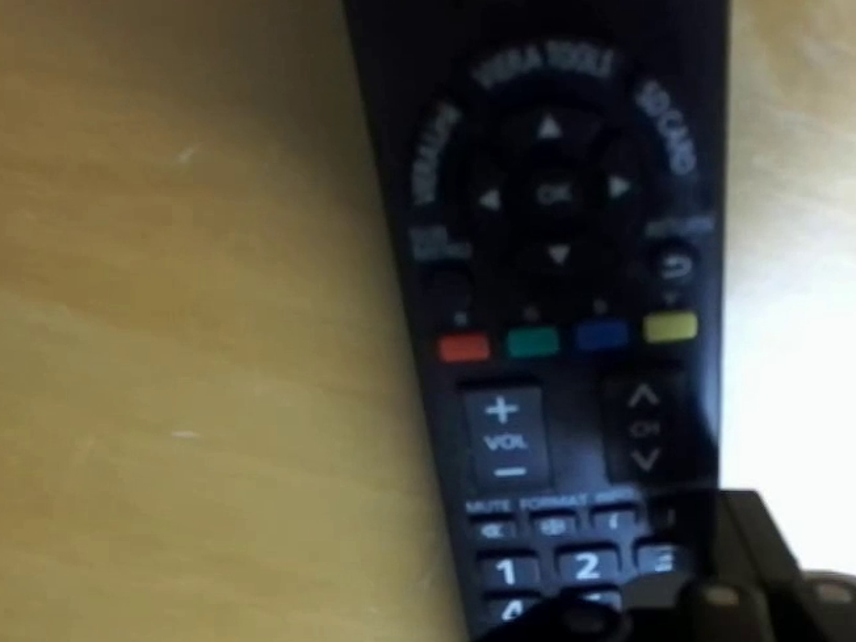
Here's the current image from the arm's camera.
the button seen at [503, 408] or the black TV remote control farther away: the button
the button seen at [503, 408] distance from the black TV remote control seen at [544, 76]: 0.053 m
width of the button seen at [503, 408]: 0.013 m
